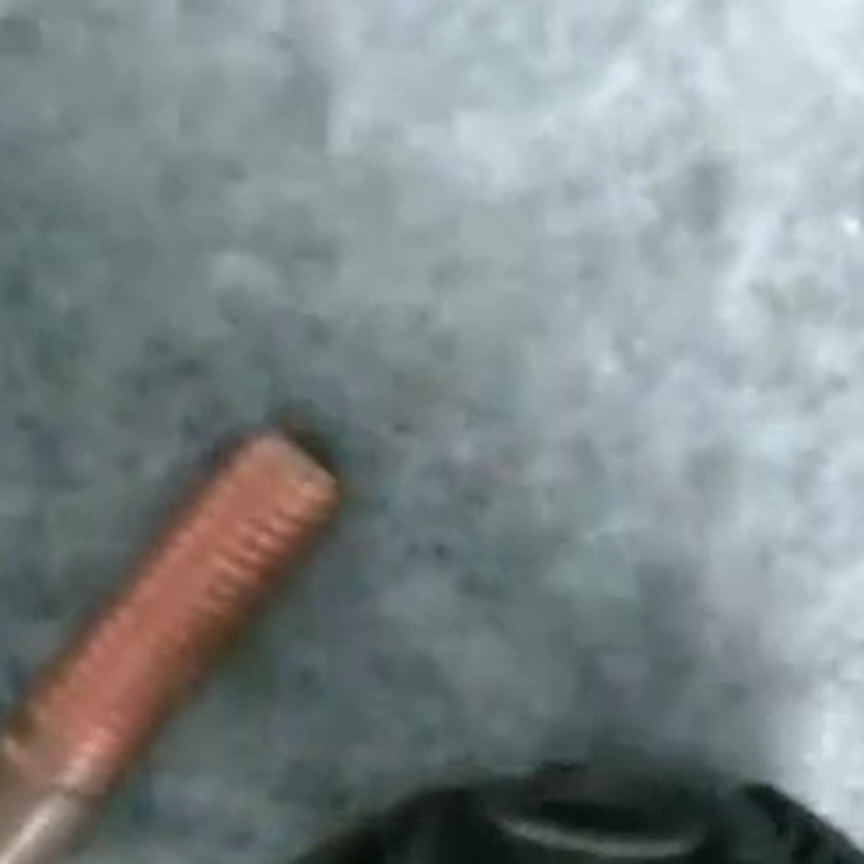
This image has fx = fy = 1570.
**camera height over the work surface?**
The camera is at 111 millimeters.

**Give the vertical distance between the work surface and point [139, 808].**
It's 0 millimeters up.

